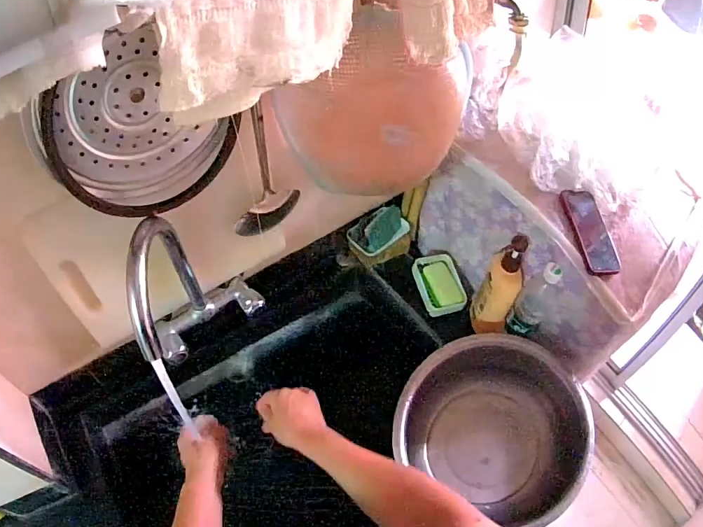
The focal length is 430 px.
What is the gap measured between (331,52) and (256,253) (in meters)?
0.417

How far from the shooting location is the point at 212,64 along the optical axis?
0.327 metres

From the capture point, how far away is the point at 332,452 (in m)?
0.513

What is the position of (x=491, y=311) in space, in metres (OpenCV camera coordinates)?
(0.259, 0.088, 0.759)

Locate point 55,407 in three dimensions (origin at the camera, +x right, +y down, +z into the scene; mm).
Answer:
(-528, 276, 620)

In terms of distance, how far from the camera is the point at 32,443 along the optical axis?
0.514 meters

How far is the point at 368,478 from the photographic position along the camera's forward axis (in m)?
0.475

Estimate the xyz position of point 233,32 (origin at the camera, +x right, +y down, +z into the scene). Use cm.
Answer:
(-9.1, -19.5, 31.4)

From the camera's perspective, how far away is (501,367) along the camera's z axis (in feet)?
2.286

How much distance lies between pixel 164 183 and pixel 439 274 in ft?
1.905

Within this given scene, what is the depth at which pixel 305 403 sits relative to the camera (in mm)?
600

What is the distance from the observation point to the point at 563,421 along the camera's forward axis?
641mm

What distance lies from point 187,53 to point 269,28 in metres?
0.076

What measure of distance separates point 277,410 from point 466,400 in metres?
0.317

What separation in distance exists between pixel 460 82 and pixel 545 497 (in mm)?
636

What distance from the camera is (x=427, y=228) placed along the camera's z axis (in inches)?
37.12

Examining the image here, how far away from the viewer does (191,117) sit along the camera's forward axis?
1.256 feet
